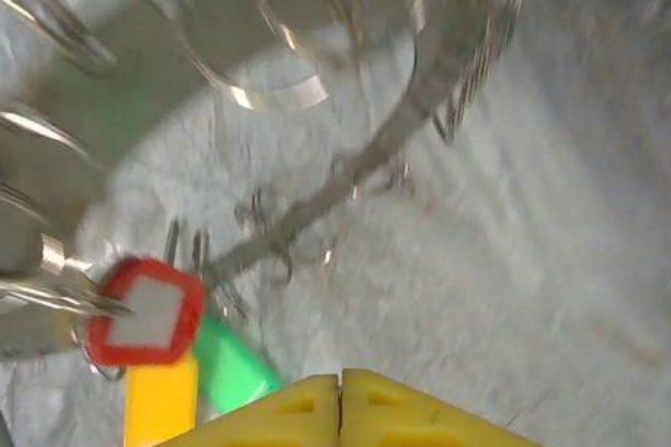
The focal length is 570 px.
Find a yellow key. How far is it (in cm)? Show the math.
Location: (159, 390)
Opposite edges: (126, 405), (196, 407)
Apparent size = sqrt((196 - 126)**2 + (407 - 405)**2) = 70 px
Real size ~ 2.1 cm
Distance = focal length * real size / apparent size = 570 * 2.1 / 70 = 17.1 cm
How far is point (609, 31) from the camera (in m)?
0.209
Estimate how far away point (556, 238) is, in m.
0.192
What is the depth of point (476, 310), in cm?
19.0
